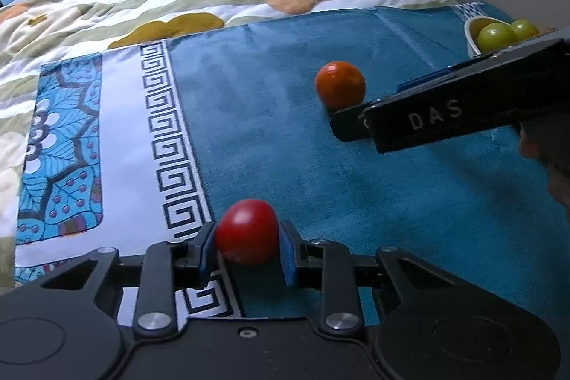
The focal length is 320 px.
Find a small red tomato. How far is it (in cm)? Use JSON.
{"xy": [248, 228], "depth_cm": 13.5}
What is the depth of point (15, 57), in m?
0.623
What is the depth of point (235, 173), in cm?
19.4
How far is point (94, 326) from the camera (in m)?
0.055
